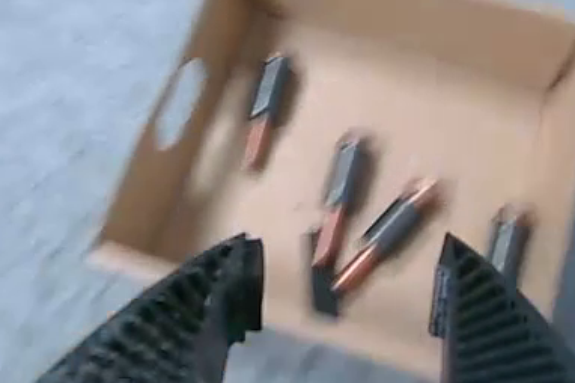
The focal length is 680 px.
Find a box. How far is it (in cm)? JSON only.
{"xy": [471, 85], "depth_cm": 37.0}
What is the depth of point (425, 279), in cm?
33.8
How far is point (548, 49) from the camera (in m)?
0.34
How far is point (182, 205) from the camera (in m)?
0.36
